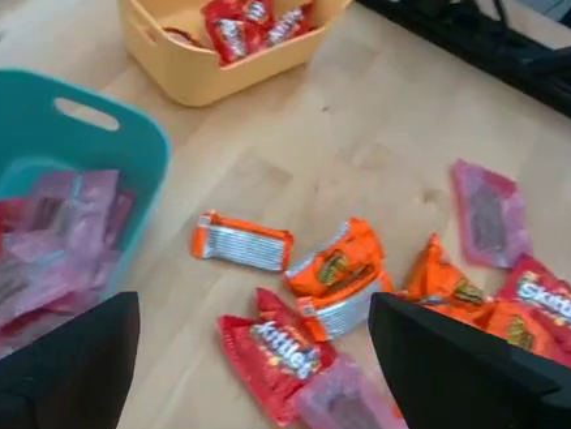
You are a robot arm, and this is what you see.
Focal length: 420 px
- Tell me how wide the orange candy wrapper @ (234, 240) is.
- 1.2 inches
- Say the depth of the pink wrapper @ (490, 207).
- 15.5 inches
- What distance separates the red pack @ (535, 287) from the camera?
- 13.8 inches
